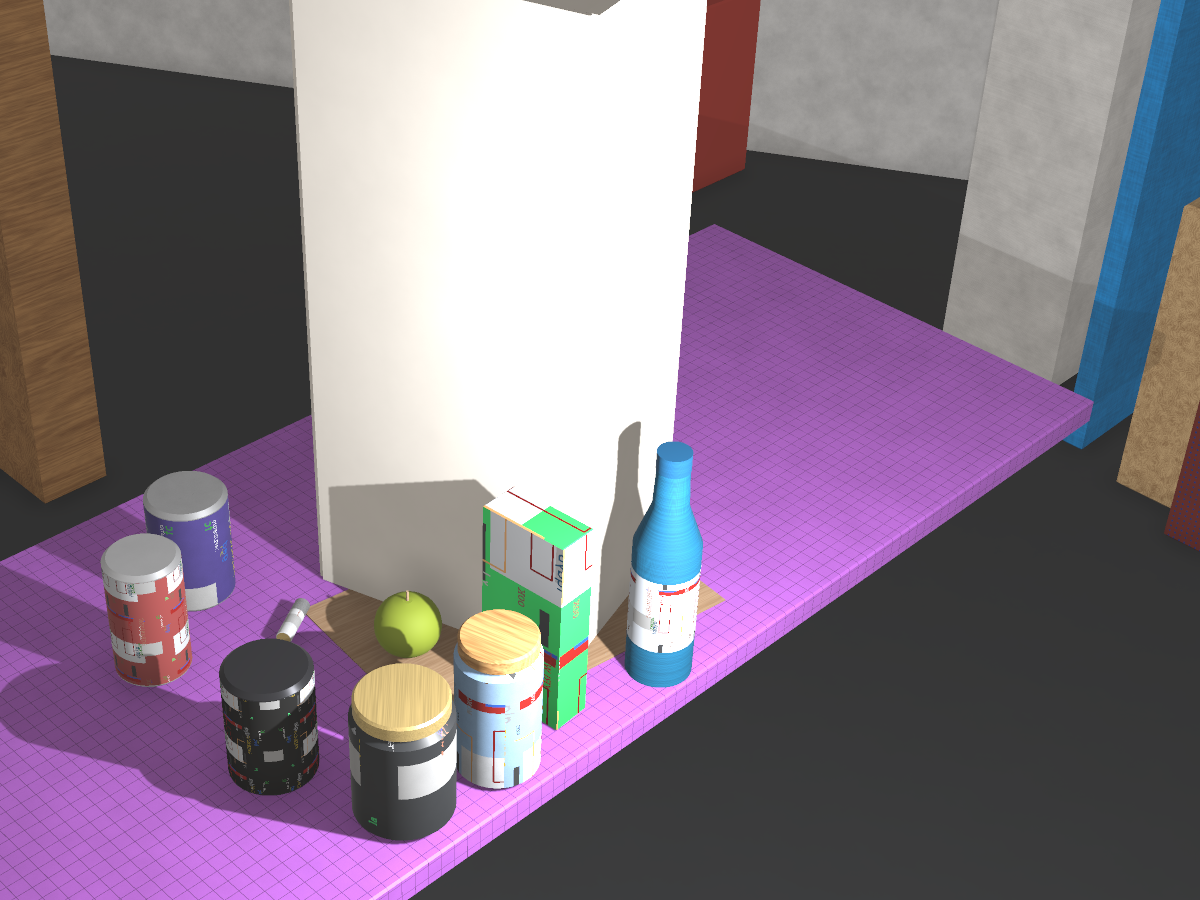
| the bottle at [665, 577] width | 0.06 m. |
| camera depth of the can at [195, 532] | 1.63 m. |
